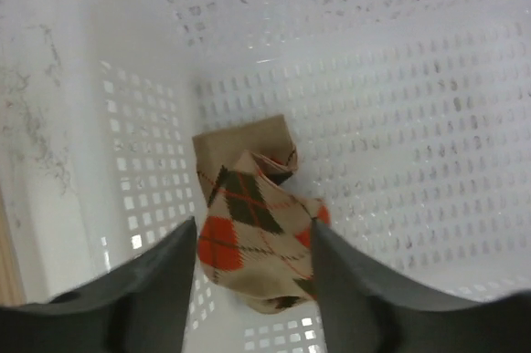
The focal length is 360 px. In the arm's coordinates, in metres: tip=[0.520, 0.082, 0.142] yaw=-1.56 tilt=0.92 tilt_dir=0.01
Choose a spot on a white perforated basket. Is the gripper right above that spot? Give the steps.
White perforated basket: pixel (406, 70)
Where the gripper would land: (253, 221)
Offset right in the image ≈ 0.118 m
Offset up in the image ≈ 0.111 m
Image right, in the arm's axes = (cos(yaw), sin(yaw)) = (cos(-1.56), sin(-1.56)) = (0.011, -1.000)
Image up, in the arm's axes = (-sin(yaw), cos(yaw)) = (1.000, 0.011)
Move = offset right × image right + offset up × image up = 0.118 × (0.011, -1.000) + 0.111 × (1.000, 0.011) = (0.112, -0.117) m
New position = tip + move = (0.520, 0.082) + (0.112, -0.117) = (0.632, -0.035) m
Distance to move = √(0.112² + (-0.117)²) = 0.162 m
Lined up (within 0.02 m)? 0.162 ≥ 0.02, so no
